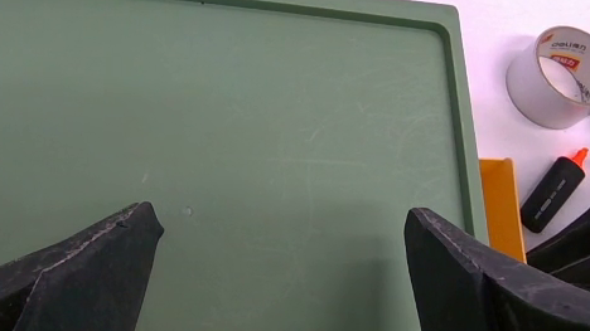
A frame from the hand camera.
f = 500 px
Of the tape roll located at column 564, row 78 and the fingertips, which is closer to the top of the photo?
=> The tape roll located at column 564, row 78 is nearer the top of the photo than the fingertips.
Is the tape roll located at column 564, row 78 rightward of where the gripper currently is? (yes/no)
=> yes
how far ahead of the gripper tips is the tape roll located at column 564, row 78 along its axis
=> The tape roll located at column 564, row 78: 29.1 centimetres.
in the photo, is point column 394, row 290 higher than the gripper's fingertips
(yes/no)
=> No.
